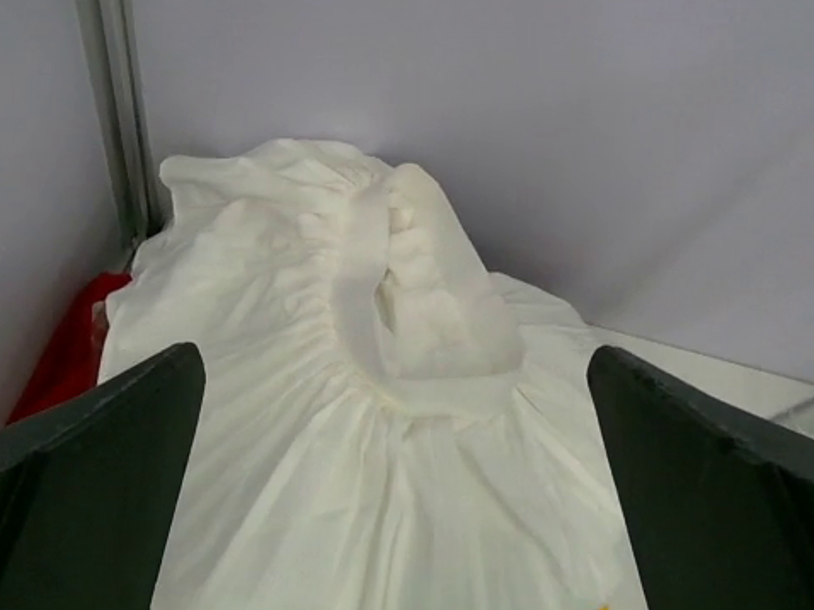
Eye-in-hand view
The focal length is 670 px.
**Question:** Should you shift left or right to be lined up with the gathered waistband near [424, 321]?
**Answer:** Right

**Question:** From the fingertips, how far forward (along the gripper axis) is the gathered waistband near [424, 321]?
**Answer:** Around 0.204m

